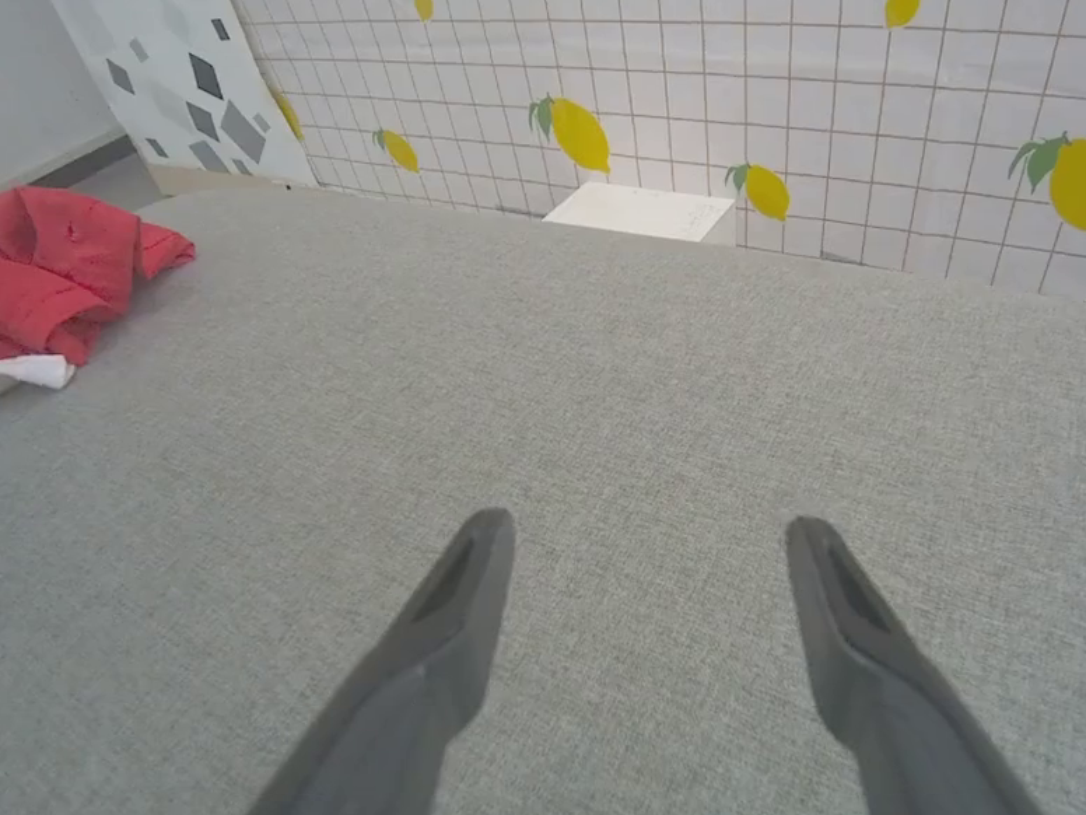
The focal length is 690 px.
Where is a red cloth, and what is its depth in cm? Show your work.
Pixel: (17, 293)
Endpoints: (39, 352), (44, 188)
Span in the image = √((44 - 39)² + (352 - 188)²) = 164 px
Real span ≈ 7.6 cm
Distance = focal length · real span / span in the image = 690 · 7.6 / 164 = 32.0 cm
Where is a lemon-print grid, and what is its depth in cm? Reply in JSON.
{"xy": [732, 66], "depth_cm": 75.1}
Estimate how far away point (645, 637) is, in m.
0.188
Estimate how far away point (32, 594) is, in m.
0.227
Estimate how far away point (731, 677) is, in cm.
17.8
